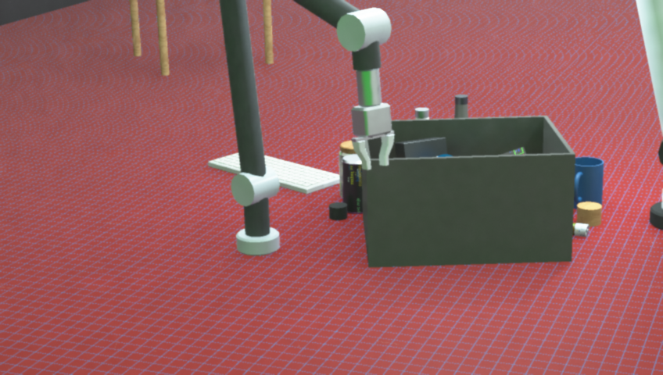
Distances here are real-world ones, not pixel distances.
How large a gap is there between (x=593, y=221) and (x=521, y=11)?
2748 millimetres

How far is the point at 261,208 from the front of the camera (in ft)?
8.043

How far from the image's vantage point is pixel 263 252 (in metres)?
2.460

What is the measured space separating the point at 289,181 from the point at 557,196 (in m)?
0.763

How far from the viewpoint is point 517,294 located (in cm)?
223.8

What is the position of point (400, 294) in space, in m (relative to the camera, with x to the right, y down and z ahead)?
(0.128, 0.198, 2.253)

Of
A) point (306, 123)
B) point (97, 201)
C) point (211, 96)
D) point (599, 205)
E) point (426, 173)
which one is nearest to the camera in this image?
point (426, 173)

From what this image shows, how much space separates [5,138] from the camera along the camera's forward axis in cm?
340.1

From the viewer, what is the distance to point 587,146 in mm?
3164

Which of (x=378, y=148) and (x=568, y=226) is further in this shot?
(x=378, y=148)

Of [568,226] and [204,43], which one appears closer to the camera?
[568,226]

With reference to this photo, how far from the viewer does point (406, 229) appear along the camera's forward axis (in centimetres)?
236.1

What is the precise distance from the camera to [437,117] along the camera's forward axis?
11.461ft

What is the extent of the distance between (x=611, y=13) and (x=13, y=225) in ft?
10.283

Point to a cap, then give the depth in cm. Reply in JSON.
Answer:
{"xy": [338, 211], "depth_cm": 265.1}

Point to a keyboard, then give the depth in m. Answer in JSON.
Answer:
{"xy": [286, 173], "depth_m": 2.947}

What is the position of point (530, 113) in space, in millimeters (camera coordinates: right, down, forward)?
(575, -214, 3507)

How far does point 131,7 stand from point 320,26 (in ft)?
2.845

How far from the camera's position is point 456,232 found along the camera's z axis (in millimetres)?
2365
